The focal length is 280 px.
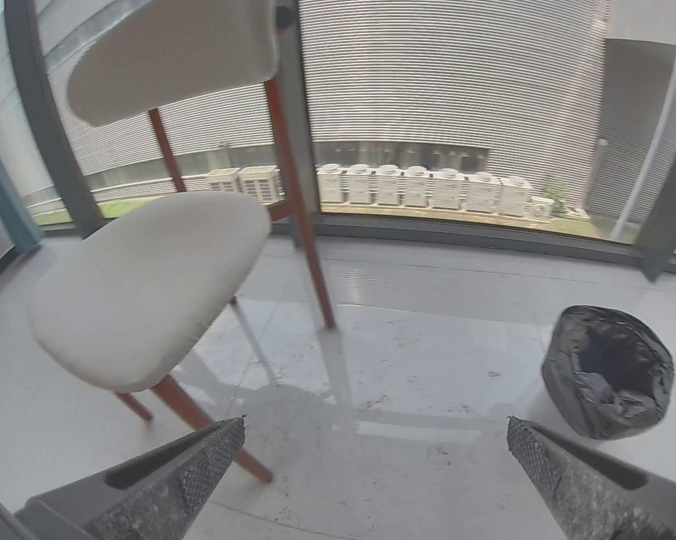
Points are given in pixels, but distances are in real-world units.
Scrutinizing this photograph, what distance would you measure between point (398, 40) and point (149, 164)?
117.6 cm

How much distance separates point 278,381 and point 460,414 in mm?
444

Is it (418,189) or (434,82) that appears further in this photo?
(418,189)

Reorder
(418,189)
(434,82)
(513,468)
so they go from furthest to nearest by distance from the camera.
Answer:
(418,189), (434,82), (513,468)

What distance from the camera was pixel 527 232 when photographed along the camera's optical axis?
3.100 ft

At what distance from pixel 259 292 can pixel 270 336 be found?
0.191 m

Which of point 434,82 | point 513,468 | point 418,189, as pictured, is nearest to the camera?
point 513,468

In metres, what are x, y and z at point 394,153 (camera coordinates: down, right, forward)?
(-0.406, 0.190, 0.922)

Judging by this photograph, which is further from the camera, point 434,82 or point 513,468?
point 434,82

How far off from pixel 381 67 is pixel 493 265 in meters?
0.758

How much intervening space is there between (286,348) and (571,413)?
0.664 meters

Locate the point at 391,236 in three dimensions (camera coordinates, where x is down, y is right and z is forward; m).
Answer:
(-0.125, 0.201, 1.039)

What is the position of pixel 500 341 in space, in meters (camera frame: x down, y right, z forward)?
(0.195, 0.443, 0.674)

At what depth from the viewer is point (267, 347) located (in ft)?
2.443

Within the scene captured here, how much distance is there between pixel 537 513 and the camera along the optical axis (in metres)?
0.352

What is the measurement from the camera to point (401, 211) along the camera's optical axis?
105.4 cm

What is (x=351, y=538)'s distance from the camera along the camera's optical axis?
0.388 meters

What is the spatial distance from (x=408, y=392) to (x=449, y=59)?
3.097 feet

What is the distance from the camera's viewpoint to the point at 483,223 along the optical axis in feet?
3.258

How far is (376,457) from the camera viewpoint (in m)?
0.503

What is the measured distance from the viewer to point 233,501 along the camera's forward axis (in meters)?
0.454

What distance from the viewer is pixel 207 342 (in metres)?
0.777

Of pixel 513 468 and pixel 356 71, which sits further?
pixel 356 71
